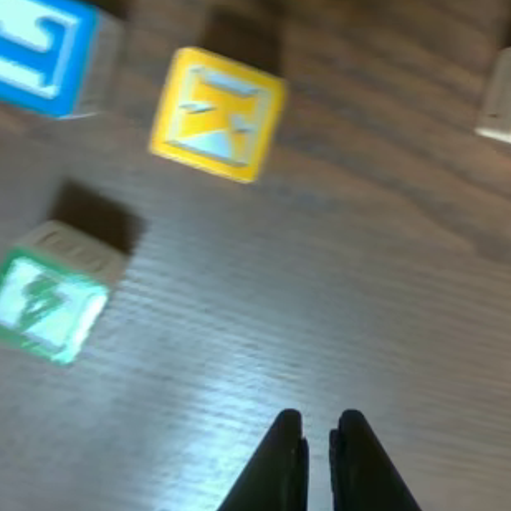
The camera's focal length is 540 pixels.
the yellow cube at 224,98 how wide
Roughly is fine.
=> 3 centimetres
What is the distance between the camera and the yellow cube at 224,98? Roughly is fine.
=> 15 centimetres
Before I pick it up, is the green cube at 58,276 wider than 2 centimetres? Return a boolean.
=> true
